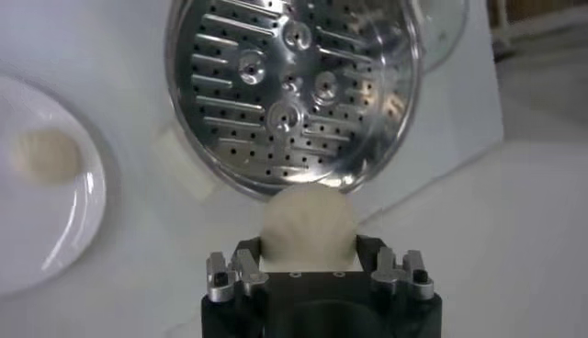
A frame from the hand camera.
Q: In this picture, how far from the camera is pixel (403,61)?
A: Roughly 38.6 centimeters
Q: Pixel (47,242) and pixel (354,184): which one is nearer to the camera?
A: Pixel (354,184)
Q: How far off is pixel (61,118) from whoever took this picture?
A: Roughly 42.6 centimeters
